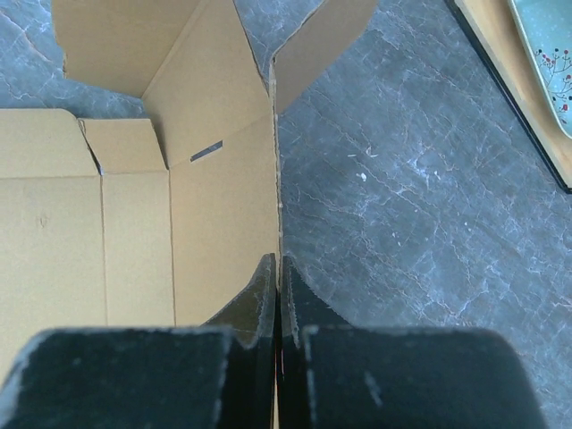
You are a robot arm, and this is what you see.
Input: What's the distance to the spot at pixel [174, 280] from the camera position, in mm?
Output: 314 millimetres.
Input: Out of the spot at pixel [215, 77] and the spot at pixel [511, 175], which is closer in?
Output: The spot at pixel [215, 77].
Input: By how much does the camera's distance to the spot at pixel [429, 193] exceed its distance to the spot at pixel [223, 192], in mm?
Output: 129 millimetres.
Input: Is it the case that the spot at pixel [153, 73] is closer to the camera than the spot at pixel [25, 364]? (yes/no)
Output: No.
